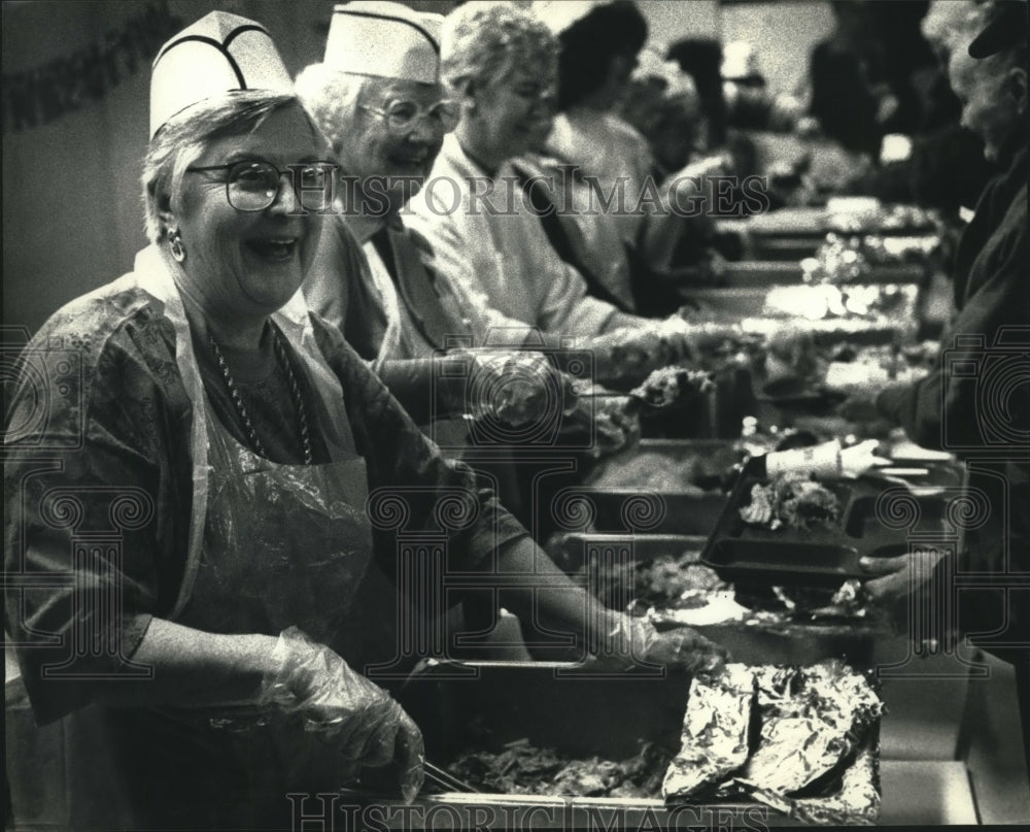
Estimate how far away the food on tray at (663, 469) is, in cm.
460.2
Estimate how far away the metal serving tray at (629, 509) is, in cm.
429.1
